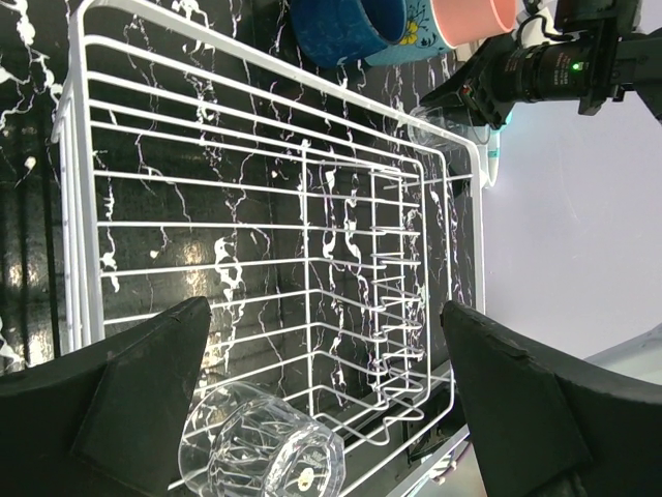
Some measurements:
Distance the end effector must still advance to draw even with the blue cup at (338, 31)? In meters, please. 0.311
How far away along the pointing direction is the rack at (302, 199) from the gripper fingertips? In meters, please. 0.218
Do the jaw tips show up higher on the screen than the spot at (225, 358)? yes
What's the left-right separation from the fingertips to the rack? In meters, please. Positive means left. 0.029
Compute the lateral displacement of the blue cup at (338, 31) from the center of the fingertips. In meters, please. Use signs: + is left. -0.006
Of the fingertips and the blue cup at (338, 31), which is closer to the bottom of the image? the fingertips
